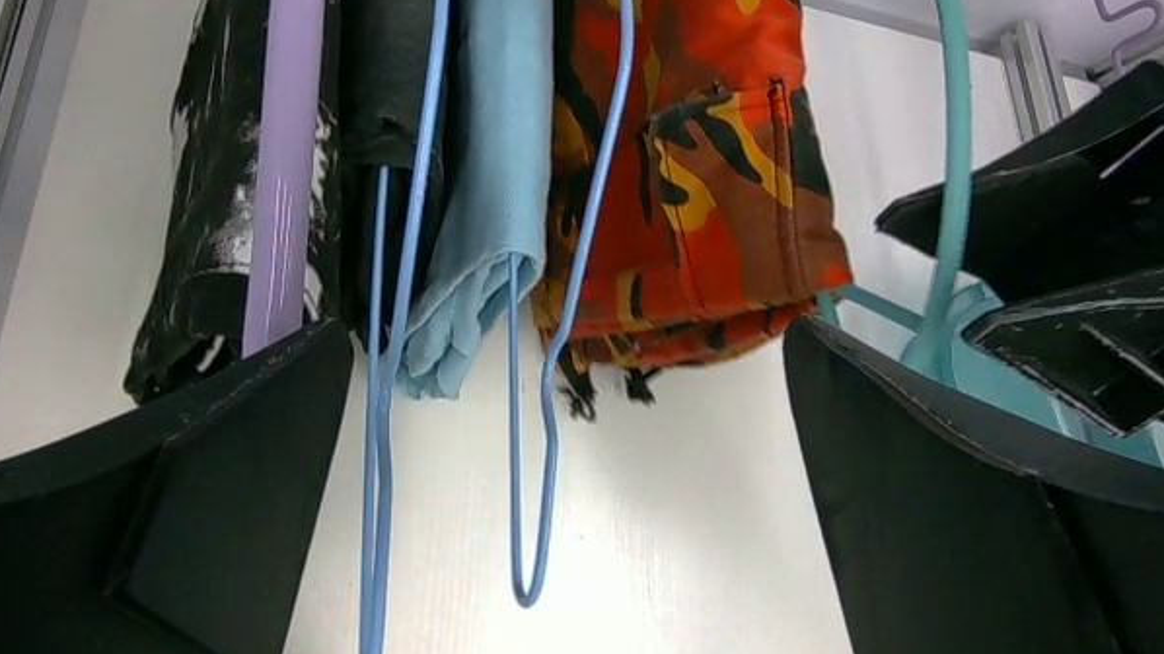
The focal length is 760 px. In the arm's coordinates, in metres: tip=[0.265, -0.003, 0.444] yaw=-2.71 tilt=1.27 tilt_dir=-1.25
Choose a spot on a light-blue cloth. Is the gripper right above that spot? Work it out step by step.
Light-blue cloth: pixel (499, 100)
Going straight down, the gripper lands at: (362, 484)
Error right in the picture ~ 0.021 m
Error up in the picture ~ 0.151 m
Picture right, in the arm's axes = (cos(yaw), sin(yaw)) = (cos(-2.71), sin(-2.71)) = (-0.908, -0.418)
Picture up, in the arm's axes = (-sin(yaw), cos(yaw)) = (0.418, -0.908)
Move = error right * picture right + error up * picture up = 0.021 * (-0.908, -0.418) + 0.151 * (0.418, -0.908) = (0.044, -0.146) m
Goal = tip + move = (0.265, -0.003) + (0.044, -0.146) = (0.309, -0.149) m
Length of the move = sqrt(0.044**2 + (-0.146)**2) = 0.152 m
Lined up (within 0.02 m)? 0.152 >= 0.02, so no
